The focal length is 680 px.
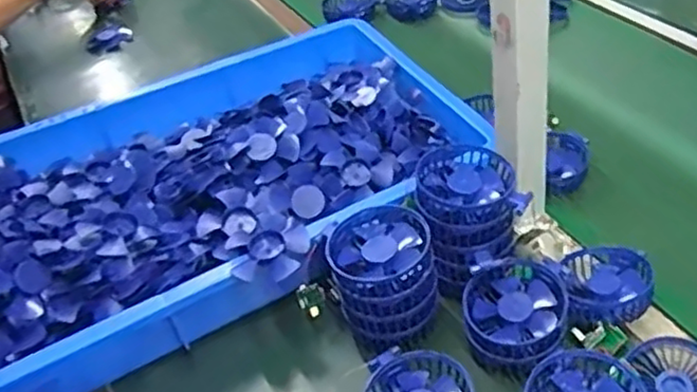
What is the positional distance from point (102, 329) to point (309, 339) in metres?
0.177

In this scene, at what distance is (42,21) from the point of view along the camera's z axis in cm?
125.2

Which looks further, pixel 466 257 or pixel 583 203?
pixel 583 203

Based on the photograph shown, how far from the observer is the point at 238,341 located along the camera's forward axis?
68.6cm

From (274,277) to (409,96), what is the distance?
0.285m

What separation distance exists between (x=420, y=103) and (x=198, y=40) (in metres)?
0.752

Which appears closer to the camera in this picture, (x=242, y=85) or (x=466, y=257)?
(x=466, y=257)

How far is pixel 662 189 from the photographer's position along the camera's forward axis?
0.715 m

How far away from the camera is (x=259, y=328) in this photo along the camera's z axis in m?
0.690

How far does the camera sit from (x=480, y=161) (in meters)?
0.648

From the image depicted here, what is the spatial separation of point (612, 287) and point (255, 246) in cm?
32.9

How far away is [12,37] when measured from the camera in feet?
4.121

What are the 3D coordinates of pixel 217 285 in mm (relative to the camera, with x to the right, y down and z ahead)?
(-111, 77, 632)

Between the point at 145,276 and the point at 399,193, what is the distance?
24.3cm

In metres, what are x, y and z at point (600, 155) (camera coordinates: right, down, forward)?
(0.296, -0.046, 0.762)

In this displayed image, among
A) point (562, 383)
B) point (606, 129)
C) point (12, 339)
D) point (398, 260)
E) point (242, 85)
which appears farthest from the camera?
point (242, 85)

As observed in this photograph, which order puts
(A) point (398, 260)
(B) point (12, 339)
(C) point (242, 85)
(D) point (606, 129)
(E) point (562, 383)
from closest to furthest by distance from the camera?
1. (E) point (562, 383)
2. (A) point (398, 260)
3. (B) point (12, 339)
4. (D) point (606, 129)
5. (C) point (242, 85)

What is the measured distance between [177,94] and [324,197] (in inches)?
12.79

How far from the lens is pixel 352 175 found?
70.0 cm

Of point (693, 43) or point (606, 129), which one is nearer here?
point (606, 129)

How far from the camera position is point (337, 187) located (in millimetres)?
688

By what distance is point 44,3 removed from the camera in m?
1.226

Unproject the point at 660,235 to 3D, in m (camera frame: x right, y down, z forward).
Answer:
(0.334, 0.044, 0.693)
